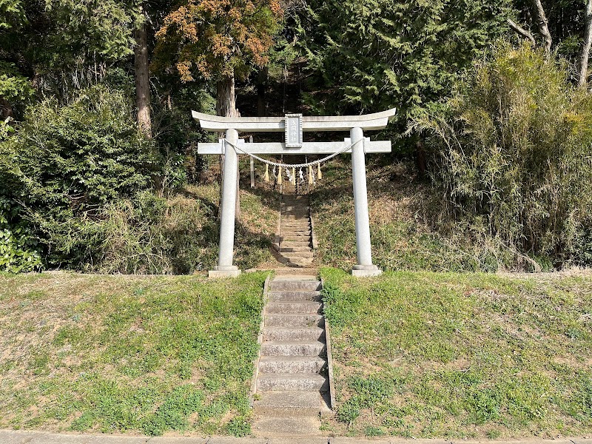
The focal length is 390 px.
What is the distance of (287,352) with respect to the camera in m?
5.64

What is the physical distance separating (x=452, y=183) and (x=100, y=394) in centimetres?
956

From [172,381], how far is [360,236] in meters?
4.41

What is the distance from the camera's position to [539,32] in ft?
45.5

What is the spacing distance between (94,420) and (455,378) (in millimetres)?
4497

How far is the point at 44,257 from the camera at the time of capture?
9305 mm

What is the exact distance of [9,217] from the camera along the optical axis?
30.0ft

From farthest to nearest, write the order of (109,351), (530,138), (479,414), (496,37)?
(496,37)
(530,138)
(109,351)
(479,414)

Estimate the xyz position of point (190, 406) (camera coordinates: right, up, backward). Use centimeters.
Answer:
(-130, -227, -474)

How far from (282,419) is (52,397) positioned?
301 cm

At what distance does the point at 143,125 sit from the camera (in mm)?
11172

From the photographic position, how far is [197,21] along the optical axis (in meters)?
9.98

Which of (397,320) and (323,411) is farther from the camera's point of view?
(397,320)

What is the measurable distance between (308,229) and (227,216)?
5.03 m

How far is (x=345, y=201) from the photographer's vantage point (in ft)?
44.2

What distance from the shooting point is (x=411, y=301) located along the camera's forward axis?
6.27m

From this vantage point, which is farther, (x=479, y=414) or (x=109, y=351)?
(x=109, y=351)

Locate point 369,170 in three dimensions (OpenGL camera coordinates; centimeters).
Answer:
(283, 198, -1485)

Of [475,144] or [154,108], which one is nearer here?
[475,144]

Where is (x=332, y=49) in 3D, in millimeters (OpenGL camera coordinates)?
(1226, 5783, -12922)

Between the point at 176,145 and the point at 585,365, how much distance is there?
41.2 feet

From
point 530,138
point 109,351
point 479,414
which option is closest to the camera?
point 479,414

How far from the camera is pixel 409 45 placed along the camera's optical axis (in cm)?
1135
